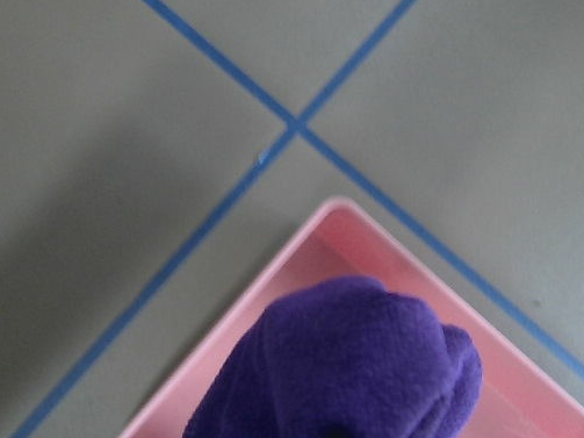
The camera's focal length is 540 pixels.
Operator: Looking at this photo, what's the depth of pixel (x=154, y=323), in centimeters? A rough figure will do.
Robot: 41
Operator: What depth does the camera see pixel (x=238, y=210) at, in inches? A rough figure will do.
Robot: 17
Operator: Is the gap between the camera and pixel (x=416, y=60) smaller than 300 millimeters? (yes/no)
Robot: no
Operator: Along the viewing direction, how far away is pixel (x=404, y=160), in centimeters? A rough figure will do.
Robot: 45
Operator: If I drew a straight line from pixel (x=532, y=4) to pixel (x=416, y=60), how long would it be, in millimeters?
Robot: 127
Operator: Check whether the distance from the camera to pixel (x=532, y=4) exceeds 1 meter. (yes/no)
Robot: no
